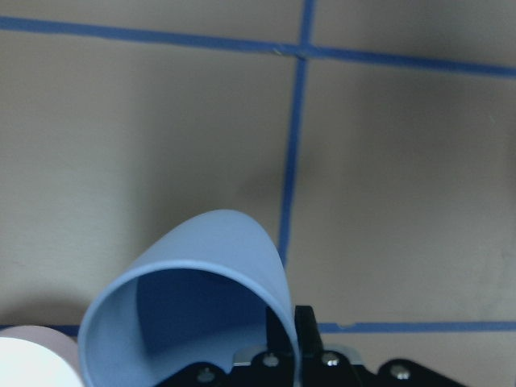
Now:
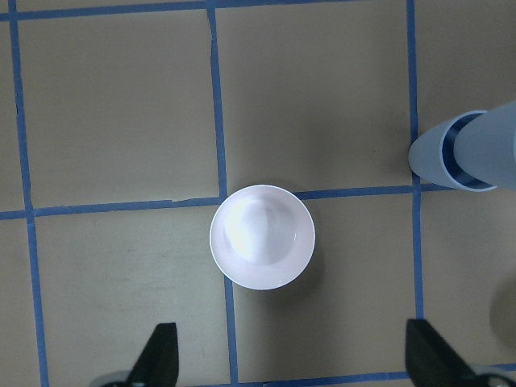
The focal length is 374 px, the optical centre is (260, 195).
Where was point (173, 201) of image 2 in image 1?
out of view
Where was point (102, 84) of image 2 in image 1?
out of view
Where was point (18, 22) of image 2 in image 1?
out of view
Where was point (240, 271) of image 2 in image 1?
out of view
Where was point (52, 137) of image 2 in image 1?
out of view
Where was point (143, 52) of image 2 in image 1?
out of view
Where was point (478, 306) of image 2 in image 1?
out of view
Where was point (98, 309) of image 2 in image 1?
out of view
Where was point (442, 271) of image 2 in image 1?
out of view
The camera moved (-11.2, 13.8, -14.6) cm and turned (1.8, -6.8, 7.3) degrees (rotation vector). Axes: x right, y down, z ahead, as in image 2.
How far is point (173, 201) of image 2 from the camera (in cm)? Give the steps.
In image 1: out of view, so can't triangulate
Depth by eye ≈ 46.2 cm
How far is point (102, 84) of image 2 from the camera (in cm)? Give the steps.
In image 1: out of view, so can't triangulate
Depth by eye ≈ 45.5 cm
